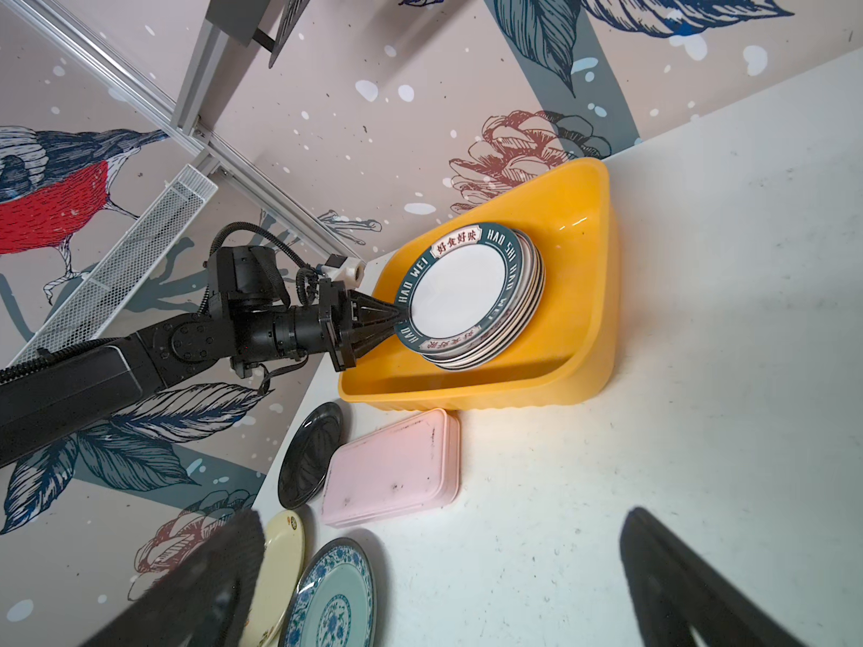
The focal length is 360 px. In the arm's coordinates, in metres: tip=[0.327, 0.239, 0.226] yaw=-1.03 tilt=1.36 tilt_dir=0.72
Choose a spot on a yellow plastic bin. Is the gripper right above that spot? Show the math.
Yellow plastic bin: at (568, 241)
Where the gripper would land: (684, 637)
Error right in the image ≈ 0.034 m (measured parallel to the ground, though from here the point appears left of the landing spot)
Error up in the image ≈ 0.333 m
Image right, in the arm's axes = (cos(yaw), sin(yaw)) = (cos(-1.03), sin(-1.03)) = (0.515, -0.857)
Image up, in the arm's axes = (-sin(yaw), cos(yaw)) = (0.857, 0.515)
Move = error right × image right + error up × image up = 0.034 × (0.515, -0.857) + 0.333 × (0.857, 0.515) = (0.303, 0.142) m
Target = tip + move = (0.327, 0.239) + (0.303, 0.142) = (0.630, 0.381) m
Distance to move = √(0.303² + 0.142²) = 0.335 m
Lined up (within 0.02 m)? 0.335 ≥ 0.02, so no
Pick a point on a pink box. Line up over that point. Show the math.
Pink box: at (392, 475)
Where the gripper would land: (684, 637)
Error right in the image ≈ -0.215 m
Error up in the image ≈ 0.143 m
Image right, in the arm's axes = (cos(yaw), sin(yaw)) = (cos(-1.03), sin(-1.03)) = (0.515, -0.857)
Image up, in the arm's axes = (-sin(yaw), cos(yaw)) = (0.857, 0.515)
Move = error right × image right + error up × image up = -0.215 × (0.515, -0.857) + 0.143 × (0.857, 0.515) = (0.012, 0.258) m
Target = tip + move = (0.327, 0.239) + (0.012, 0.258) = (0.339, 0.497) m
Distance to move = √(0.012² + 0.258²) = 0.258 m
Lined up before moving (within 0.02 m)? 0.258 ≥ 0.02, so no
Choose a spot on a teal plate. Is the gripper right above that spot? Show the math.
Teal plate: at (331, 614)
Where the gripper would land: (684, 637)
Error right in the image ≈ -0.327 m
Error up in the image ≈ 0.050 m
Image right, in the arm's axes = (cos(yaw), sin(yaw)) = (cos(-1.03), sin(-1.03)) = (0.515, -0.857)
Image up, in the arm's axes = (-sin(yaw), cos(yaw)) = (0.857, 0.515)
Move = error right × image right + error up × image up = -0.327 × (0.515, -0.857) + 0.050 × (0.857, 0.515) = (-0.126, 0.306) m
Target = tip + move = (0.327, 0.239) + (-0.126, 0.306) = (0.201, 0.545) m
Distance to move = √((-0.126)² + 0.306²) = 0.331 m
Lined up (within 0.02 m)? 0.331 ≥ 0.02, so no
